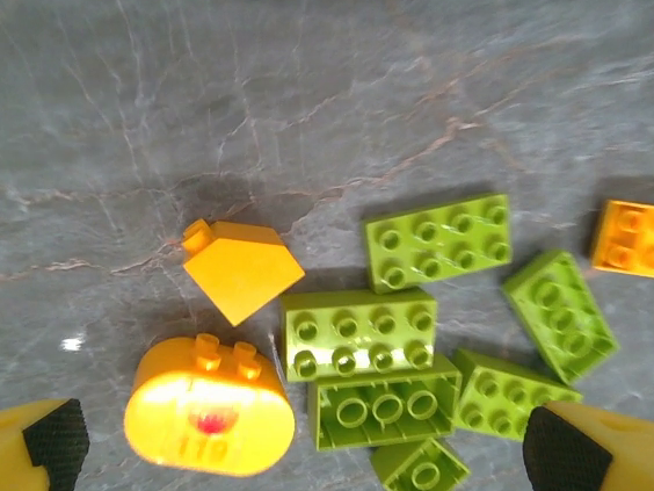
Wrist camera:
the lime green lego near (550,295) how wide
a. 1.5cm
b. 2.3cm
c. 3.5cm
c.
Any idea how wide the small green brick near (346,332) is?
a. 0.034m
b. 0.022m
a.
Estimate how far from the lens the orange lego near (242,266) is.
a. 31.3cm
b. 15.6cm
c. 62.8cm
b.
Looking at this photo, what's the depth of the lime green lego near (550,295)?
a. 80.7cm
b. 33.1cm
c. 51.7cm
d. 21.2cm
d.
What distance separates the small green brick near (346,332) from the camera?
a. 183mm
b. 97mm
a.
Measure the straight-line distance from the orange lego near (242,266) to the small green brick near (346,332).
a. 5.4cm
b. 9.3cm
a.
